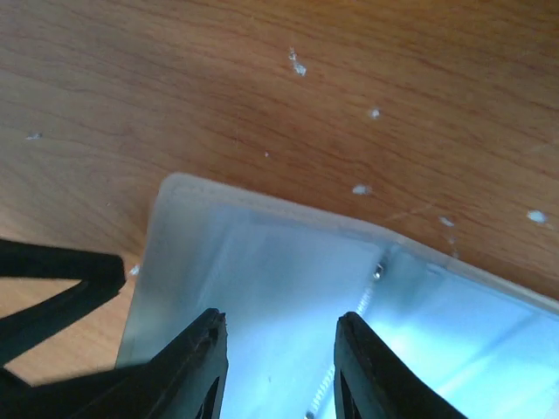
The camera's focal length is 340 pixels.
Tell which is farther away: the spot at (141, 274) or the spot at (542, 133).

The spot at (141, 274)

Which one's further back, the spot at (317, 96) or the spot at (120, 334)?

The spot at (120, 334)

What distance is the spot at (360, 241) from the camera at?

12.7 centimetres

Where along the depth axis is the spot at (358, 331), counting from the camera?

7.9 centimetres

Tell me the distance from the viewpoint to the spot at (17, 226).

17.4 centimetres

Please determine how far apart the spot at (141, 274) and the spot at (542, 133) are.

16.5 centimetres

